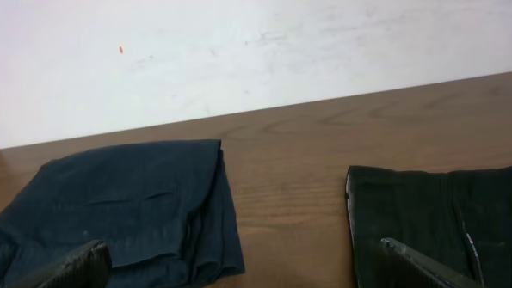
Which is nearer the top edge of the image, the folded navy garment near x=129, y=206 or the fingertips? The folded navy garment near x=129, y=206
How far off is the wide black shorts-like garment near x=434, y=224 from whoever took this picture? 10.9 inches
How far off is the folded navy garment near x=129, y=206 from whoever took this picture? 12.0 inches
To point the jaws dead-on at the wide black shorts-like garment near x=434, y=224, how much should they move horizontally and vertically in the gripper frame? Right: 7.5 inches; down: 4.4 inches
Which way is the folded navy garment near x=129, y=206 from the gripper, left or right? Left
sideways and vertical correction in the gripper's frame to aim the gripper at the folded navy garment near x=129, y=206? Left: 4.9 inches; down: 4.5 inches
